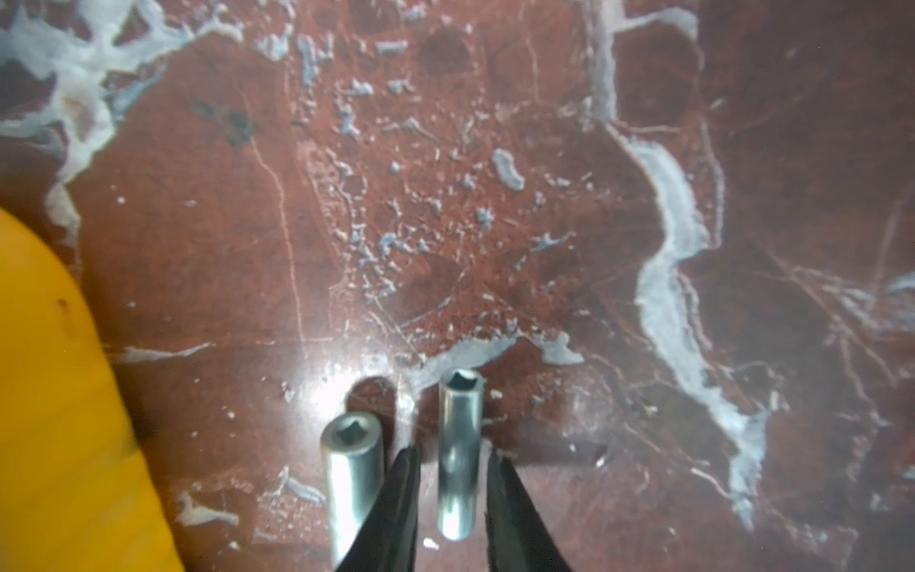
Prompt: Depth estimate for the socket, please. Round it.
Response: 3 inches from the camera.

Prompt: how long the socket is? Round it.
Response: My estimate is 2 inches.

